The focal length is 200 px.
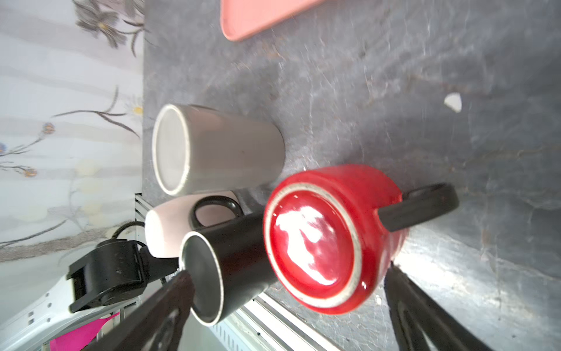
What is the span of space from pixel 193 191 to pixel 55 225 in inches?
23.50

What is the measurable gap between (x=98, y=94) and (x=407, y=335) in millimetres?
740

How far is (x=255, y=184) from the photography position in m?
0.23

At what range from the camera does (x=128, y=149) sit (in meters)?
0.58

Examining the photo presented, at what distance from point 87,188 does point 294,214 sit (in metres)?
0.67

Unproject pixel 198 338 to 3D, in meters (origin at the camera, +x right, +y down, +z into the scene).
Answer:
(-0.172, 0.303, 0.378)

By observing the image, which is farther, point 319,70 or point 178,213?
point 178,213

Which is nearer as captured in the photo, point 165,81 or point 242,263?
point 242,263

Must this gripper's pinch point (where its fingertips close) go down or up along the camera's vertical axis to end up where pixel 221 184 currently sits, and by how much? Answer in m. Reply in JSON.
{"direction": "up", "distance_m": 0.037}

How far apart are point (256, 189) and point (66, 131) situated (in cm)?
55.4

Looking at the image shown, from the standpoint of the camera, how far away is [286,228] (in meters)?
0.12

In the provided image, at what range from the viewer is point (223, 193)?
0.31m

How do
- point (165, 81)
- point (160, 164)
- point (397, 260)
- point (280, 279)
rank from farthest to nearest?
point (165, 81), point (160, 164), point (397, 260), point (280, 279)

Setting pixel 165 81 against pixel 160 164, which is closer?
pixel 160 164

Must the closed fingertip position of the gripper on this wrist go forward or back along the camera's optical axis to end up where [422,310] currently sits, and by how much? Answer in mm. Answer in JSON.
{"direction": "back", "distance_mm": 22}

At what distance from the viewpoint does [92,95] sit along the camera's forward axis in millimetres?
508

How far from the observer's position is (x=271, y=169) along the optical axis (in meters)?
0.23

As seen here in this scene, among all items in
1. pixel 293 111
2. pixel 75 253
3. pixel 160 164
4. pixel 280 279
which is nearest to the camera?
pixel 280 279

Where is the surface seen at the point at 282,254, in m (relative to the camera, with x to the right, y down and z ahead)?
(-0.004, 0.052, 0.129)

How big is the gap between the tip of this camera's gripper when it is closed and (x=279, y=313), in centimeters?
19.9

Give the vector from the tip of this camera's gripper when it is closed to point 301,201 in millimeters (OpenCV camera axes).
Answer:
(9, -32, 22)

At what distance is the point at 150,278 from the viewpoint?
339 mm

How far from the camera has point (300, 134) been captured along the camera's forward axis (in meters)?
0.23

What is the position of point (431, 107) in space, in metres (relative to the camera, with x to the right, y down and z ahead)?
(0.109, -0.043, 0.150)

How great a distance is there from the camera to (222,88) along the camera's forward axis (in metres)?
0.32

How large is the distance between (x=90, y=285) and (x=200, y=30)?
417 mm

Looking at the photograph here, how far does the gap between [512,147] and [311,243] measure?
0.457ft
